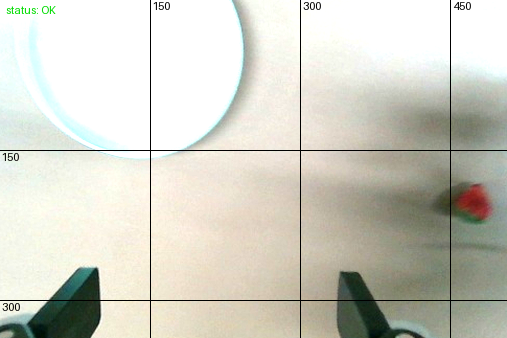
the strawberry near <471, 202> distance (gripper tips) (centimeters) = 32
